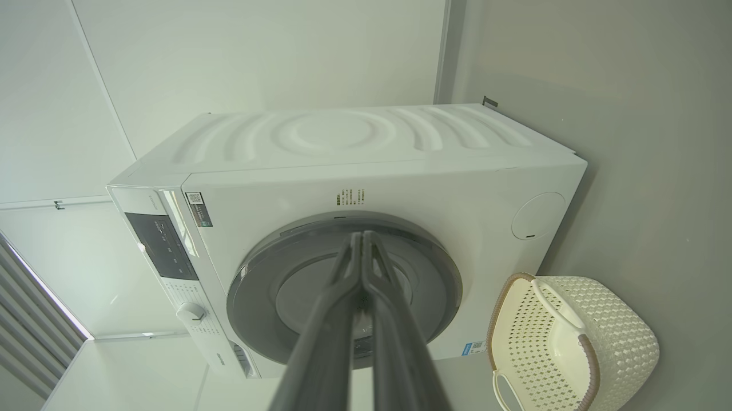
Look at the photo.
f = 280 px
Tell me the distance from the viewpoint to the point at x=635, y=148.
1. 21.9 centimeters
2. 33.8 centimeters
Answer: 2
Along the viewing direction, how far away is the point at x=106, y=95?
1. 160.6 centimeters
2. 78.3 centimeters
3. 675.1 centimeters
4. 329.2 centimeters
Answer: 2
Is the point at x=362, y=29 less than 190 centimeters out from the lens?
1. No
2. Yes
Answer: 2
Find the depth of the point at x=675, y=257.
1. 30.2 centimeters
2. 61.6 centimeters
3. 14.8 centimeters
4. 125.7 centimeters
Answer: 1
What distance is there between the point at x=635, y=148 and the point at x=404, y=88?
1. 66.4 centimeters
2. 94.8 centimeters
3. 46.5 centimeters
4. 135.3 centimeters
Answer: 1
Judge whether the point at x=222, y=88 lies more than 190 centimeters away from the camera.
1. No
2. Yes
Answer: 1
